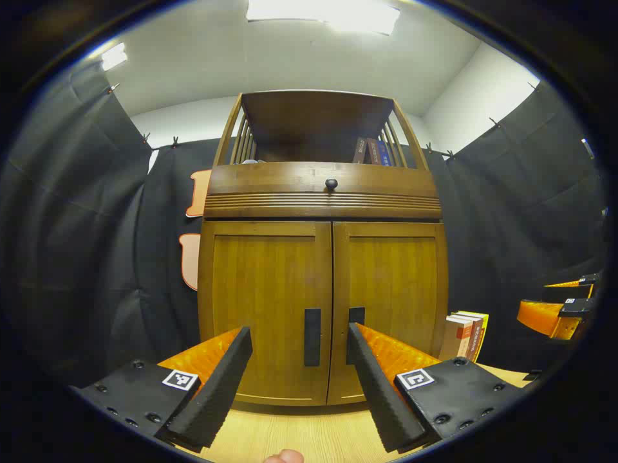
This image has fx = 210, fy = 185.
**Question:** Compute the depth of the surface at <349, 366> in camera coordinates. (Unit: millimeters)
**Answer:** Roughly 353 mm

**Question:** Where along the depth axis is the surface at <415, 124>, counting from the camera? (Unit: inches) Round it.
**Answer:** Roughly 78 in

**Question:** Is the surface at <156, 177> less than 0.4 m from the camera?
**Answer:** No

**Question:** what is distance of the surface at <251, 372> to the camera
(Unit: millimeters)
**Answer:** Roughly 343 mm

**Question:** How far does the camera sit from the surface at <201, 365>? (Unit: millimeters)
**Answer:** Roughly 72 mm

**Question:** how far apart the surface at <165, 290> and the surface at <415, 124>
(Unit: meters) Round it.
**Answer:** Roughly 3.02 m

